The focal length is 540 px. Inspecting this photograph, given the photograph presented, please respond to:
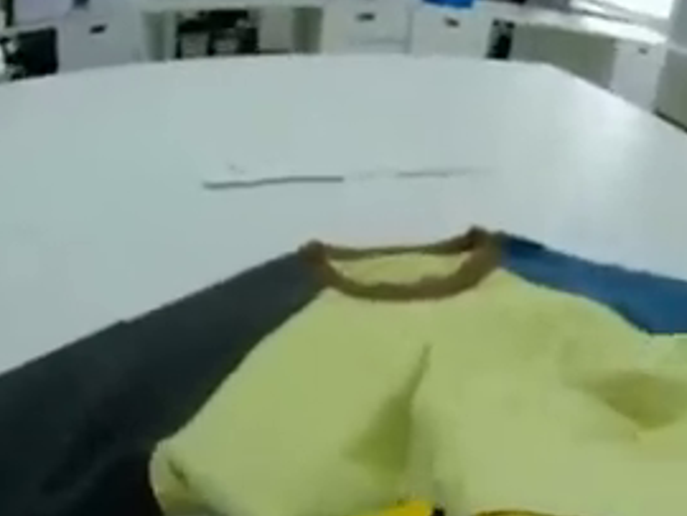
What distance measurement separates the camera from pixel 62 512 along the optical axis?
0.19 meters

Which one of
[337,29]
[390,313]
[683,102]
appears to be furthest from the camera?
[683,102]

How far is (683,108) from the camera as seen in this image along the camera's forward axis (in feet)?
10.06

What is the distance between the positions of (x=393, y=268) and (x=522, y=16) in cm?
251.3

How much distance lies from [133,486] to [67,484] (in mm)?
33

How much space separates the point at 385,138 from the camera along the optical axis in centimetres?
58.6

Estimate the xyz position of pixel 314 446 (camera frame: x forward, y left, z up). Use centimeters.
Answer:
(22.3, 1.4, -8.0)

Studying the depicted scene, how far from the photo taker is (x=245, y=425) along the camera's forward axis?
0.774 ft

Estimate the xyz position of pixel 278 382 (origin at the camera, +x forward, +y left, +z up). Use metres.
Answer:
(0.263, 0.033, -0.061)

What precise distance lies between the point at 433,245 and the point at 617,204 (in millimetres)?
220

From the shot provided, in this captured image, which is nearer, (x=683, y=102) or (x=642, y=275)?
(x=642, y=275)

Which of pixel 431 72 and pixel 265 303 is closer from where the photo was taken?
pixel 265 303

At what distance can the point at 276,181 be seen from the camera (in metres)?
0.48

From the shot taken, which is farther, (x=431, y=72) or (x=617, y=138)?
(x=431, y=72)

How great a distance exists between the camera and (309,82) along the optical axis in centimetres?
79.7

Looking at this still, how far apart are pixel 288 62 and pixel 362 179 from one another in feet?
1.76

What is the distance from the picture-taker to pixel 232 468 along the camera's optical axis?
0.683ft

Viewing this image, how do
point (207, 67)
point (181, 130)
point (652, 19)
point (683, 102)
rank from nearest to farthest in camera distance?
point (181, 130)
point (207, 67)
point (683, 102)
point (652, 19)

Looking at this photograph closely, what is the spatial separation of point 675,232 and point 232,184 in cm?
40.7

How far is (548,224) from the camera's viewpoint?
1.409 ft

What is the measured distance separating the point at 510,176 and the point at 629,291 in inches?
8.19

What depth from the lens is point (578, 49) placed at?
2.70 meters

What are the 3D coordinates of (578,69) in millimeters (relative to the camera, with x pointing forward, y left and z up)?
(2719, -1285, 1089)
